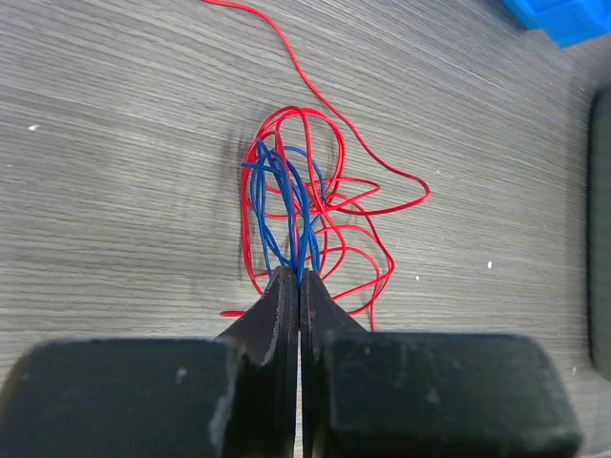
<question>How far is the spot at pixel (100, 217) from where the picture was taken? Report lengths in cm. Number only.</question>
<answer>17</answer>
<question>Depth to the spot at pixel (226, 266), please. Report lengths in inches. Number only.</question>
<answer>8</answer>
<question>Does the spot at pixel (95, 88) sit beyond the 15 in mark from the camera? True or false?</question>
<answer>False</answer>
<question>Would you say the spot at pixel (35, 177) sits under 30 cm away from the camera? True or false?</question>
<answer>True</answer>
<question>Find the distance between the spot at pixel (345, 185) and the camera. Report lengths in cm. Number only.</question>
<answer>23</answer>
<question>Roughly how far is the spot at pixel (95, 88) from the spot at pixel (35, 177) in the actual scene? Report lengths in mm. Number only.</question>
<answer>47</answer>
